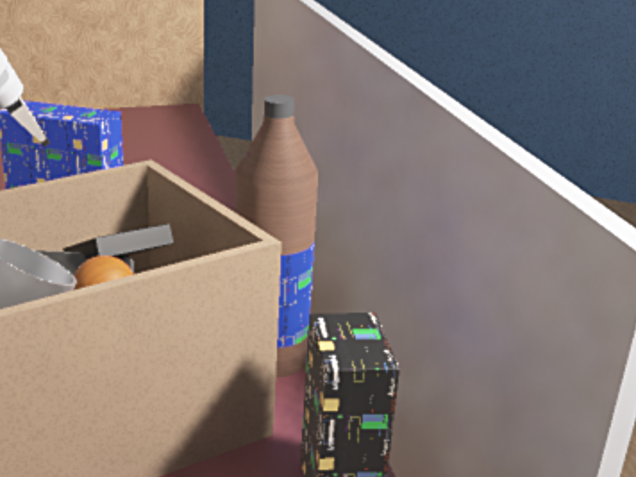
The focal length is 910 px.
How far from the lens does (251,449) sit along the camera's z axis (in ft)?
2.99

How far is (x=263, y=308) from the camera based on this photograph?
861mm

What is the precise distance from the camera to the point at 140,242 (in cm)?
88.9

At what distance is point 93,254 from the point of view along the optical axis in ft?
2.86

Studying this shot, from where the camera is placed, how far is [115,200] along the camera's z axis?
100.6 cm

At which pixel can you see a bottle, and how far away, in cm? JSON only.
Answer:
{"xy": [286, 215], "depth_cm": 95.0}

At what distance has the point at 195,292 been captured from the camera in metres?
0.80

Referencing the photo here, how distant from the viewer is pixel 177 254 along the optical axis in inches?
39.40

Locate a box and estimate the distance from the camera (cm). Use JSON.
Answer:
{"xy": [347, 417], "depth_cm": 76.9}
